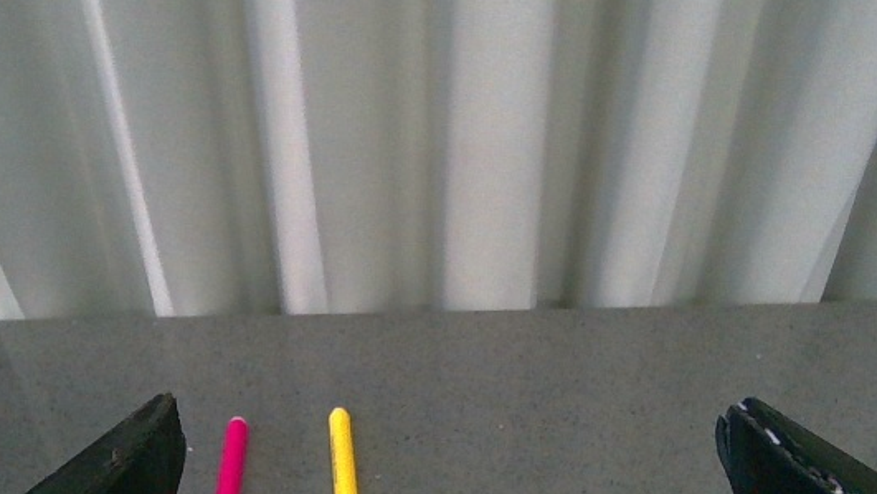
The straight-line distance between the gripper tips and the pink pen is 0.405 meters.
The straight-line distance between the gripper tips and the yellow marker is 0.374 meters.
